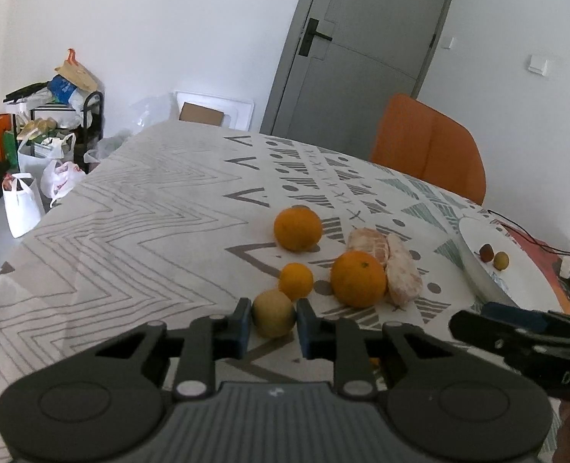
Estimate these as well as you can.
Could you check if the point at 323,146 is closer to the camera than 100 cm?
Nope
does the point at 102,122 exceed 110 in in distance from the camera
Nope
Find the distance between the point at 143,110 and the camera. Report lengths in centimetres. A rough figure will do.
126
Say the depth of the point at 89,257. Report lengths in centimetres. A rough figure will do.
16
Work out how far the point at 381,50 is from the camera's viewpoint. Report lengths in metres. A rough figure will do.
1.35
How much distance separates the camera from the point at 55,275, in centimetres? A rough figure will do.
14
